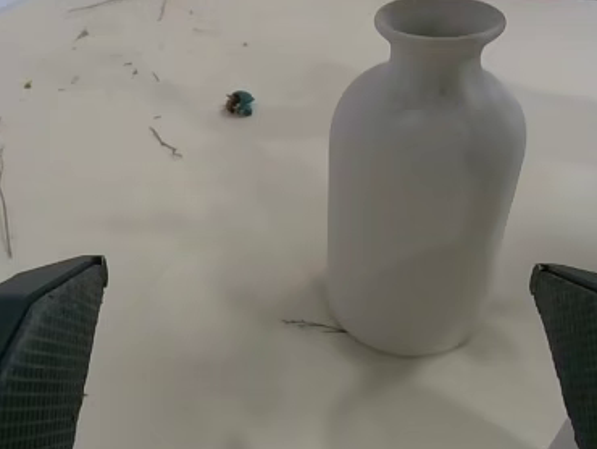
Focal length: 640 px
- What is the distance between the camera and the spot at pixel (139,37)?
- ~0.602 m
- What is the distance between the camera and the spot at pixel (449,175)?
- ~0.218 m
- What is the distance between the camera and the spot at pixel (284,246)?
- ~0.336 m
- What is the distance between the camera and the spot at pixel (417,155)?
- ~0.215 m
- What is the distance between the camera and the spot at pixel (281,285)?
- ~0.312 m
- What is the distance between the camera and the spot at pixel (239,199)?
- ~0.375 m
